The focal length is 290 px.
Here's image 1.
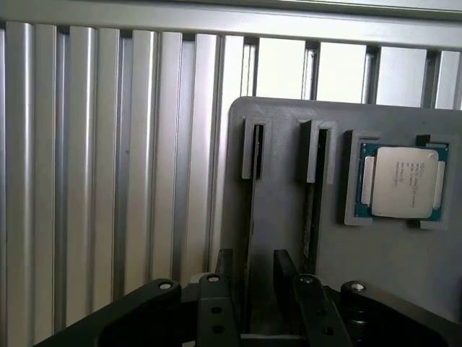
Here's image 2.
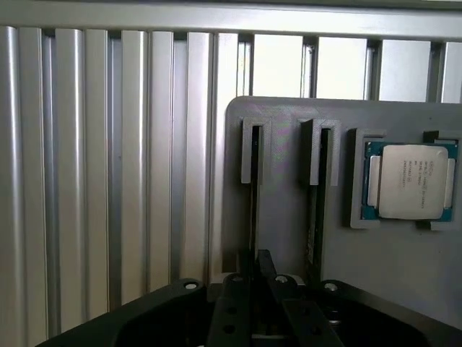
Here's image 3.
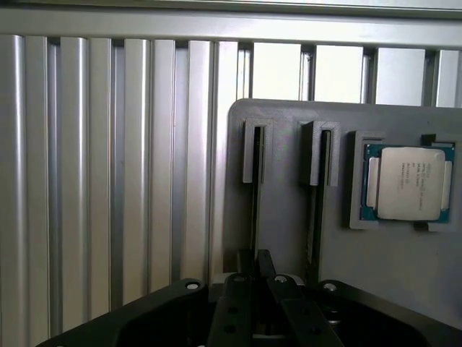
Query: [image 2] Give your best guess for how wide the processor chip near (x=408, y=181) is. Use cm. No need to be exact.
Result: Around 5 centimeters across.
